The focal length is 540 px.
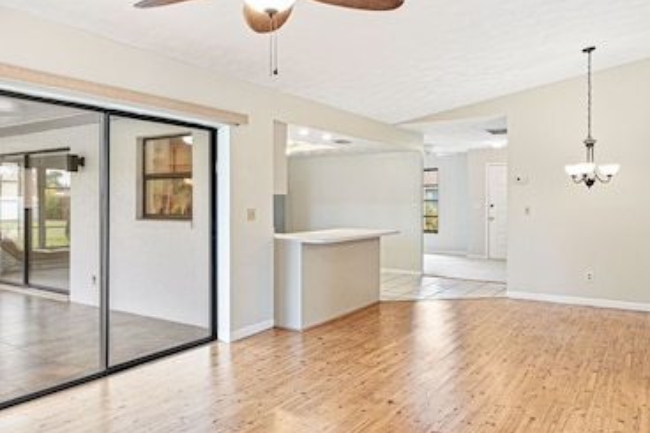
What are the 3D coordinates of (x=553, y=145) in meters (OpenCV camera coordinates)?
(2.95, -0.93, 7.33)

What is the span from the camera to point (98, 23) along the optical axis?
3513mm

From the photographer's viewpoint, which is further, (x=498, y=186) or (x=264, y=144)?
(x=498, y=186)

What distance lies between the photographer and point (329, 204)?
10536 millimetres

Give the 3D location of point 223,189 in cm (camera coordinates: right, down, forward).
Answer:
(-95, -25, 499)

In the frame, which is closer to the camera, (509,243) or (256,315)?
(256,315)

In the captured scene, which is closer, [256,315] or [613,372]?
[613,372]

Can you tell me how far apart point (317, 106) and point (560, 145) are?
331cm

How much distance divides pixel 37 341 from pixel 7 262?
688 mm

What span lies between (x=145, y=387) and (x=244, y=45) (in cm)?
269

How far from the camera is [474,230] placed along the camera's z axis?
1263cm

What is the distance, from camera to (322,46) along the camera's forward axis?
181 inches

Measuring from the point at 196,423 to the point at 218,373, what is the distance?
930 mm

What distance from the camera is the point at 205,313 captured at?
5113 millimetres

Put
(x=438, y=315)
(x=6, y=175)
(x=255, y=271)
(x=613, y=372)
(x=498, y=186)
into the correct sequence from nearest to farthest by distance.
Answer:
(x=6, y=175)
(x=613, y=372)
(x=255, y=271)
(x=438, y=315)
(x=498, y=186)

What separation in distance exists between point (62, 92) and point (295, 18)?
173 cm

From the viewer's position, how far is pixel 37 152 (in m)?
3.83

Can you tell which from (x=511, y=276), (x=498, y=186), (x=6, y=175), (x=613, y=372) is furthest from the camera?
(x=498, y=186)

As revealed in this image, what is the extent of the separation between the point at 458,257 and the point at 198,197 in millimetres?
8716

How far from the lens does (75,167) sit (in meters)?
3.96

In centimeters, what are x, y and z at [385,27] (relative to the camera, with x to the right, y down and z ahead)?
(47, -152, 439)

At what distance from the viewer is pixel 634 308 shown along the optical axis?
6.95m

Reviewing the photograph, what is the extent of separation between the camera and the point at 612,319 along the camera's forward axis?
255 inches
